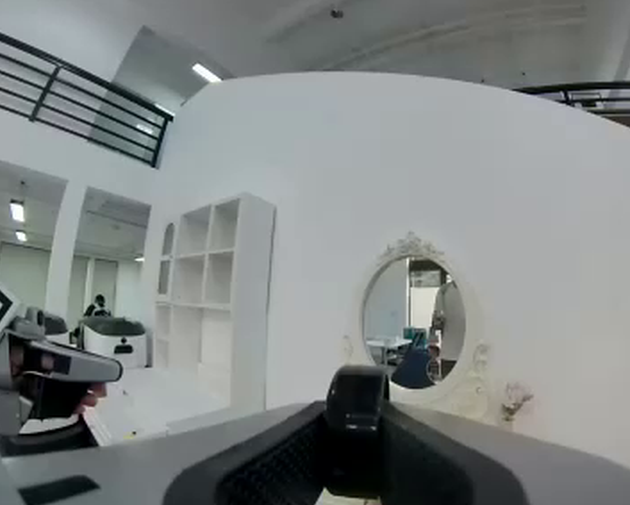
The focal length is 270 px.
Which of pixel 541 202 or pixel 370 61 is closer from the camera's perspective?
pixel 541 202

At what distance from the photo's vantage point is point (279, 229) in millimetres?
1581

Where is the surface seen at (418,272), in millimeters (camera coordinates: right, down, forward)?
(429, 79, 1068)

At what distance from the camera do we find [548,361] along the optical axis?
68.9 centimetres

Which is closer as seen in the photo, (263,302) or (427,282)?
(427,282)

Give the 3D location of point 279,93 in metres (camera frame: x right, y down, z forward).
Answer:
(-0.286, -1.185, 1.904)

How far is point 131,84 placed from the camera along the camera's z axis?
368.1cm

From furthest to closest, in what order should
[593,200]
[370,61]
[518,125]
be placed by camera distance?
[370,61] > [518,125] > [593,200]

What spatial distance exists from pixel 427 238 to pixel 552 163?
0.602m

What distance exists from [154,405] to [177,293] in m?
0.764

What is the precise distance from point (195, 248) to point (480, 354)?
1792 mm

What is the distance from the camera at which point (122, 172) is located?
8.637ft

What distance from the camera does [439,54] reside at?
12.534 feet

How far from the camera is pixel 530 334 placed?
2.450 ft

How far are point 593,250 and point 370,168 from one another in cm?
101.8

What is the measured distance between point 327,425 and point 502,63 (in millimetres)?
5446

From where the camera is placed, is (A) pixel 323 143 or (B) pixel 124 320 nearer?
(A) pixel 323 143

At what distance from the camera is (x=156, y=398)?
1252 mm

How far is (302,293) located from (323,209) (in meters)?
0.448

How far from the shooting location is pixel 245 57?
422.8cm

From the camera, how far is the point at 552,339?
2.294 ft

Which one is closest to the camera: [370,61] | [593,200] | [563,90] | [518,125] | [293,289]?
[593,200]

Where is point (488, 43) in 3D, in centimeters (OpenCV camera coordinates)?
(273.0, -358.7, 338.3)
